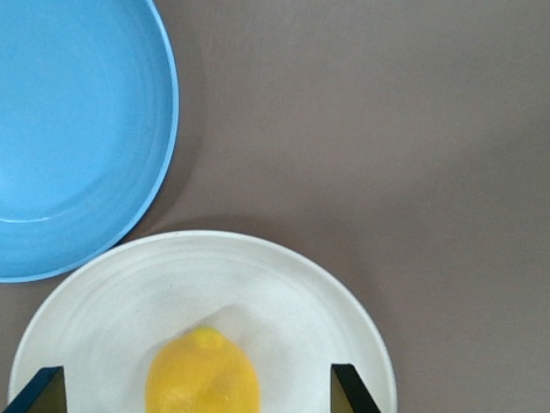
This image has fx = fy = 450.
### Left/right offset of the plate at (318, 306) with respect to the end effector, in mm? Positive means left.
-63

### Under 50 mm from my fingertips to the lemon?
no

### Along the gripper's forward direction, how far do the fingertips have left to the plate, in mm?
88

